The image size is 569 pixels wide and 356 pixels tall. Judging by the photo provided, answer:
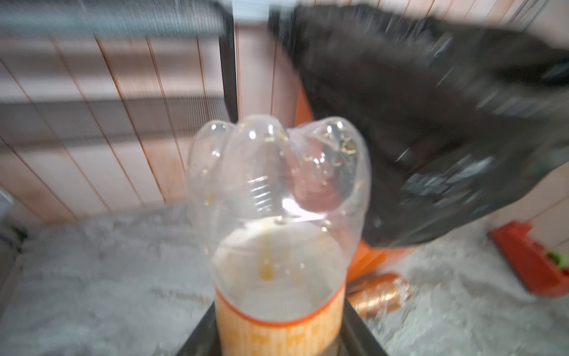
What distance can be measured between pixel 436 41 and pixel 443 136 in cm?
31.8

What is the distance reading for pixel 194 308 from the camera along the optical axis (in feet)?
1.177

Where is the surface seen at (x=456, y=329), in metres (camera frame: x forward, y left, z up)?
(0.380, -0.340, -0.259)

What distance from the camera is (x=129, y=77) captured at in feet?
1.104

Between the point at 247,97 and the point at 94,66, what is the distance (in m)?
0.248

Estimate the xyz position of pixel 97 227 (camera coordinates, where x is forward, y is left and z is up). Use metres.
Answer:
(0.441, 0.400, -0.089)

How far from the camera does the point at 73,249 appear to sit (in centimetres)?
40.6

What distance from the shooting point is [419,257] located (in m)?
0.471

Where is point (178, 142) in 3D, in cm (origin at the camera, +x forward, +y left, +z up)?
(43.5, 21.9, 8.5)

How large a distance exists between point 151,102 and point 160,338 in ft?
1.253

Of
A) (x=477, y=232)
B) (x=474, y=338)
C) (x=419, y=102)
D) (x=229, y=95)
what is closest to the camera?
(x=419, y=102)

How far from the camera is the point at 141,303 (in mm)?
356

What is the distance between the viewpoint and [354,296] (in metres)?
0.354

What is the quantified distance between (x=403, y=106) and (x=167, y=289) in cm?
44.7

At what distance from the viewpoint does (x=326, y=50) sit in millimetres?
203

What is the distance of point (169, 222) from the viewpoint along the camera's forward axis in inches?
18.34

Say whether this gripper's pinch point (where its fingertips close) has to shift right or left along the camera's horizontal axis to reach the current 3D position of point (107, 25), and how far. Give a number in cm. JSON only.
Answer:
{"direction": "left", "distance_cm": 16.0}

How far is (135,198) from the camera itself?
485 mm

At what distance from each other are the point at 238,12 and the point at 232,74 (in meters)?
0.114

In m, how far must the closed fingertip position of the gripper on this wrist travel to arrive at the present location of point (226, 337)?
0.036

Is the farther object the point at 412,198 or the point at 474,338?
the point at 474,338

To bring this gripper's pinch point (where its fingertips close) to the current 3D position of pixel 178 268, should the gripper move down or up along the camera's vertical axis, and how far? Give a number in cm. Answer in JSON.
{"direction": "down", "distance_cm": 10.8}

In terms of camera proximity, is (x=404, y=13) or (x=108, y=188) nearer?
(x=404, y=13)

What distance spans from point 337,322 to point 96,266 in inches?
19.94

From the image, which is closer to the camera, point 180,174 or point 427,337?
point 427,337

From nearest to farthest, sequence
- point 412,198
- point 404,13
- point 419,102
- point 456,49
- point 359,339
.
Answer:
1. point 359,339
2. point 419,102
3. point 412,198
4. point 456,49
5. point 404,13

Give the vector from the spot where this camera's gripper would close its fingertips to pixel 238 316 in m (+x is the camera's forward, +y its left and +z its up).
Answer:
(-0.043, 0.010, 0.019)
